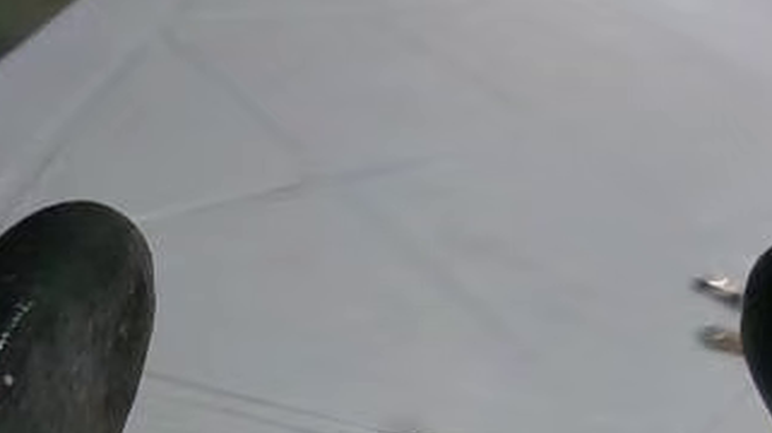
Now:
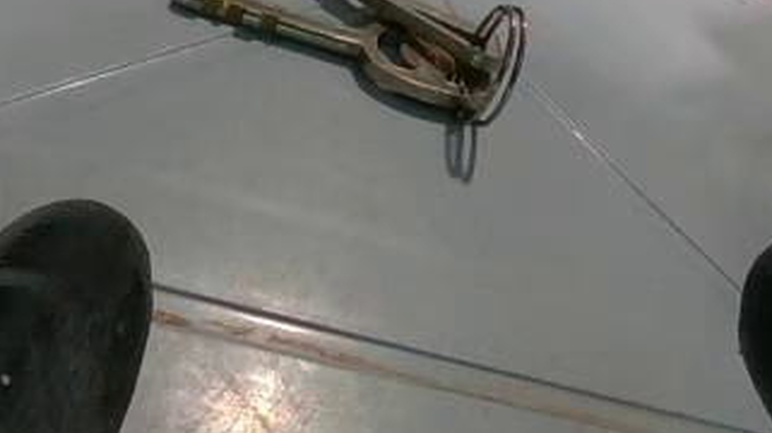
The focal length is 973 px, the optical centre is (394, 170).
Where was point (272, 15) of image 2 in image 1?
hidden
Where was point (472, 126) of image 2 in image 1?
out of view
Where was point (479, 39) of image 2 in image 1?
out of view
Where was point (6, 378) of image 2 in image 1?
on the gripper
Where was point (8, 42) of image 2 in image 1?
[646, 382]
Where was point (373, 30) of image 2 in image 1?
out of view
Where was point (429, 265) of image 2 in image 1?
out of view
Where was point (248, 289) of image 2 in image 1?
out of view
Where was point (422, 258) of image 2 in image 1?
out of view
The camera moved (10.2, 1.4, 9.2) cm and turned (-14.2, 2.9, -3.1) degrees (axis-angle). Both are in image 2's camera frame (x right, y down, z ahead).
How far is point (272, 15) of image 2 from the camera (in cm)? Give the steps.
Match in image 1: hidden, so can't triangulate
Depth by eye ≈ 16.6 cm
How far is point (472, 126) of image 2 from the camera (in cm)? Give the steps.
Match in image 1: out of view, so can't triangulate
Depth by eye ≈ 16.8 cm
